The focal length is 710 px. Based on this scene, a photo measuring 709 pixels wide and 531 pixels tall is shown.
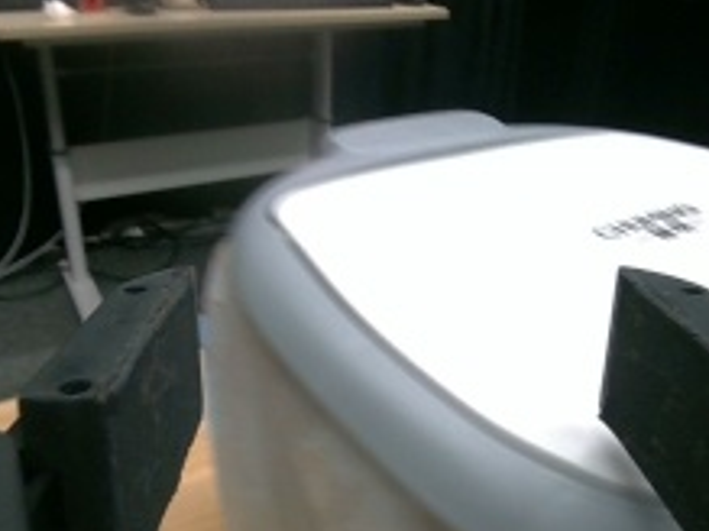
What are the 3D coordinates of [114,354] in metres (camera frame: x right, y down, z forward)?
(-0.027, 0.010, 0.078)

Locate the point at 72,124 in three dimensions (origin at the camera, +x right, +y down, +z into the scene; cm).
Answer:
(-73.6, -36.7, 182.3)

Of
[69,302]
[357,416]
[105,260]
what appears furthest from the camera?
[105,260]

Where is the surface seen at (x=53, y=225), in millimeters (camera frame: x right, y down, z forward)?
(-854, -114, 1973)

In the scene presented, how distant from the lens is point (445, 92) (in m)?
2.53

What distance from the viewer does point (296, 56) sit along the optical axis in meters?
2.00

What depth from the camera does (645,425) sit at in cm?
9.3

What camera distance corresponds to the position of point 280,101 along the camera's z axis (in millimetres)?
2041

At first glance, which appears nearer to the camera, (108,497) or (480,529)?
(108,497)

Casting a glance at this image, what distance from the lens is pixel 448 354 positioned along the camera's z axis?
14.1cm

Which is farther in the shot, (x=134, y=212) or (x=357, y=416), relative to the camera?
(x=134, y=212)

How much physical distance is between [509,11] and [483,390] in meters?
2.65

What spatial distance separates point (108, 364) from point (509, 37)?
2.72m

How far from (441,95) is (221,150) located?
911 millimetres

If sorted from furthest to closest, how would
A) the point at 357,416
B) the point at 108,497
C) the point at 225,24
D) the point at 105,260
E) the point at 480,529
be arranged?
the point at 105,260 > the point at 225,24 > the point at 357,416 > the point at 480,529 > the point at 108,497

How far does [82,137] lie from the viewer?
6.064ft

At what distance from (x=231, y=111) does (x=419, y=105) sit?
76.7 centimetres

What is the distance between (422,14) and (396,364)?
5.329 ft

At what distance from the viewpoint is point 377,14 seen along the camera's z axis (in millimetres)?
1607

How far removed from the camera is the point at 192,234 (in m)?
2.20

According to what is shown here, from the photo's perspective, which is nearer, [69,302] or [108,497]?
[108,497]

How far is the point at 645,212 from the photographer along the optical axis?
0.675 ft

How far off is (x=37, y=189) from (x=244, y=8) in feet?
2.68
